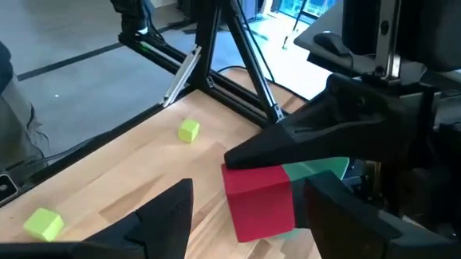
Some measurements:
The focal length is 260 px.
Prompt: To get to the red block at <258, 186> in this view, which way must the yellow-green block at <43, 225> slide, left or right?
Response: right

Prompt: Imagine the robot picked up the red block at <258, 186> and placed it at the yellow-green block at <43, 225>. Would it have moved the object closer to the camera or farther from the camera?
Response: farther

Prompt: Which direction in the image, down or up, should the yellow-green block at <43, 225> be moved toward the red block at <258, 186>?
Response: up

